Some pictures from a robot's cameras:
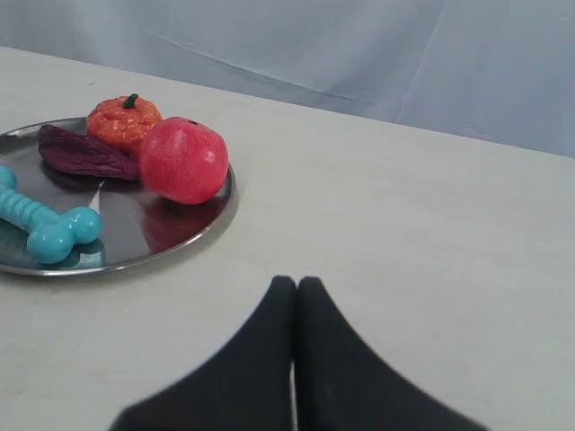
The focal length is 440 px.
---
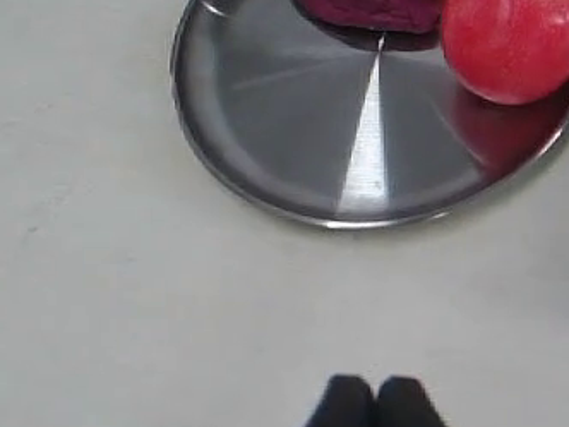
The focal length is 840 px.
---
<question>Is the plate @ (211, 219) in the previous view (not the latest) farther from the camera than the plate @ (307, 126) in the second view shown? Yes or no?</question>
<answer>no</answer>
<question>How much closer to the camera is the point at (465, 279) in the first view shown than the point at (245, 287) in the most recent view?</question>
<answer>82 mm</answer>
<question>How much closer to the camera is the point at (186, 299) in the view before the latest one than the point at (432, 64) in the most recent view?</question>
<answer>177 mm</answer>
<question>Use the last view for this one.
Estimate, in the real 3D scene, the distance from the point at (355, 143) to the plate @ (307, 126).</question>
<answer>34 mm</answer>
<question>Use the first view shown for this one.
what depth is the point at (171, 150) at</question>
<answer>383 mm</answer>
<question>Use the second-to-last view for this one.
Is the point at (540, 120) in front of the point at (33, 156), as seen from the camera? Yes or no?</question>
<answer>no</answer>
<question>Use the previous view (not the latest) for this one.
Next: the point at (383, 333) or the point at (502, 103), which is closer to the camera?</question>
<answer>the point at (383, 333)</answer>
